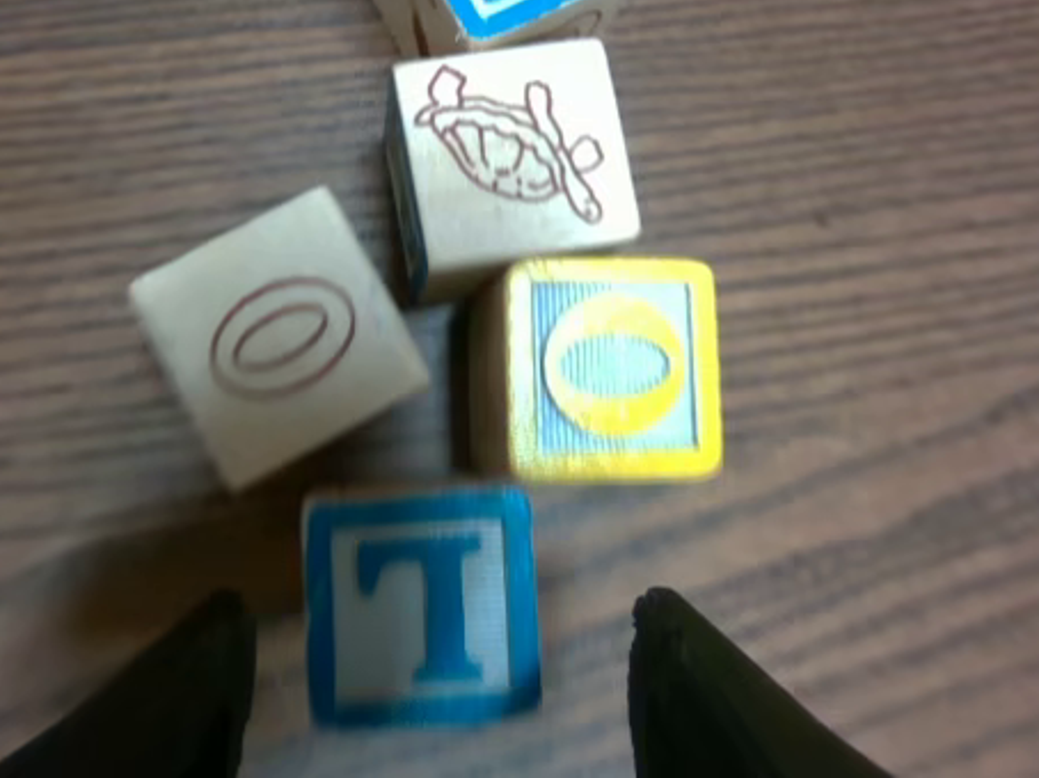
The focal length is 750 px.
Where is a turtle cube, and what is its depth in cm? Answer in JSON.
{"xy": [506, 145], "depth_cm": 10.0}
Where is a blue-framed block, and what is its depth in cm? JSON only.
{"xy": [543, 1], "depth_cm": 10.3}
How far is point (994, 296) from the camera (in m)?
0.139
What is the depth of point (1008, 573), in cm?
13.5
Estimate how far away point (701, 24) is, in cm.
13.7
